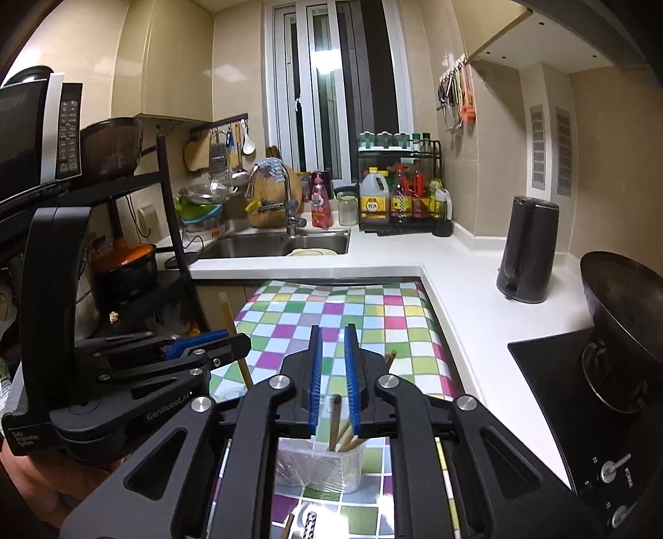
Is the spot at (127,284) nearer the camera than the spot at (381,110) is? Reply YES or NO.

YES

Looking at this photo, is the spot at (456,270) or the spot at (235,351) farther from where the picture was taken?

The spot at (456,270) is further away.

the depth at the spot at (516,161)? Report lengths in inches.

Roughly 26 inches.

